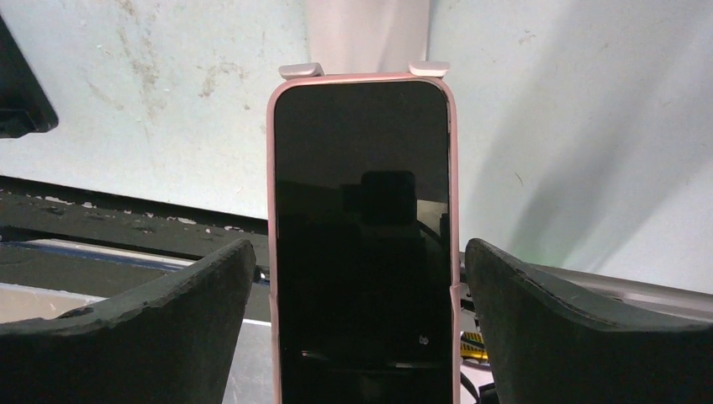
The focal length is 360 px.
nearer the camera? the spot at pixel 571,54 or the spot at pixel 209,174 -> The spot at pixel 571,54
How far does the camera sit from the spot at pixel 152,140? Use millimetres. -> About 253 mm
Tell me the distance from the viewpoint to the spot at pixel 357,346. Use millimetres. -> About 143 mm
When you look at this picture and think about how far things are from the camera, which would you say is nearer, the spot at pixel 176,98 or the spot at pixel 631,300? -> The spot at pixel 176,98
